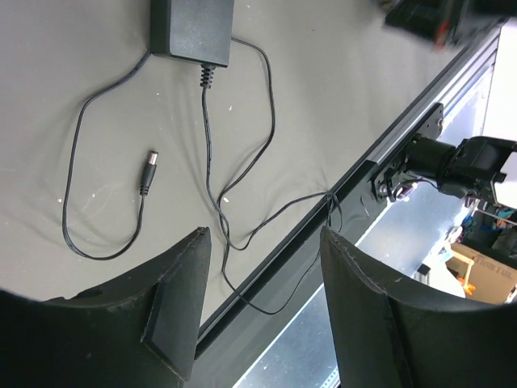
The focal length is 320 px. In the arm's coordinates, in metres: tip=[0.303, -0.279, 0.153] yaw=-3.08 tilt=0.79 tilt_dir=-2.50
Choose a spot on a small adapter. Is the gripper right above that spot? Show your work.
Small adapter: at (191, 30)
Going straight down, the gripper lands at: (152, 159)
Offset right in the picture ≈ 0.026 m
Offset up in the picture ≈ 0.089 m
Picture right, in the arm's axes = (cos(yaw), sin(yaw)) = (cos(-3.08), sin(-3.08)) = (-0.998, -0.062)
Picture up, in the arm's axes = (-sin(yaw), cos(yaw)) = (0.062, -0.998)
Move = offset right * picture right + offset up * picture up = 0.026 * (-0.998, -0.062) + 0.089 * (0.062, -0.998) = (-0.020, -0.090) m
Target = tip + move = (0.303, -0.279) + (-0.020, -0.090) = (0.283, -0.369) m
Length of the move = sqrt((-0.020)^2 + (-0.090)^2) = 0.092 m
Lined up (within 0.02 m)? 0.092 >= 0.02, so no
